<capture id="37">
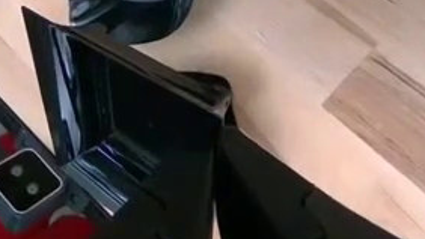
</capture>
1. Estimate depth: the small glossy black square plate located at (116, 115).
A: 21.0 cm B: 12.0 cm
B: 12.0 cm
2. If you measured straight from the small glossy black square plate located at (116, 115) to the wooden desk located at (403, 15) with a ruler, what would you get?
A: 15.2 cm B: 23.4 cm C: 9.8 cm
A: 15.2 cm
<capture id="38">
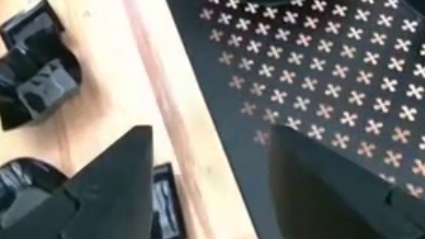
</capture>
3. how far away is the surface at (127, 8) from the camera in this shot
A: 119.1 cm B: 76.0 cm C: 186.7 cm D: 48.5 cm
D: 48.5 cm
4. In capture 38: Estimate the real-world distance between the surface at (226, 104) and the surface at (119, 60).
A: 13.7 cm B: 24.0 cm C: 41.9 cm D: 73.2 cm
B: 24.0 cm
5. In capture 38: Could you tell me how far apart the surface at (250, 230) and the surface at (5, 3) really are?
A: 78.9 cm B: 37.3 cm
B: 37.3 cm
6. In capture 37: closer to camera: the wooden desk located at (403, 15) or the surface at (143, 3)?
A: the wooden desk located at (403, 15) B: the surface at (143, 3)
A: the wooden desk located at (403, 15)
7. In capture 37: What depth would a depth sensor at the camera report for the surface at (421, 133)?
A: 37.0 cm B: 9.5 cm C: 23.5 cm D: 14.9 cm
C: 23.5 cm
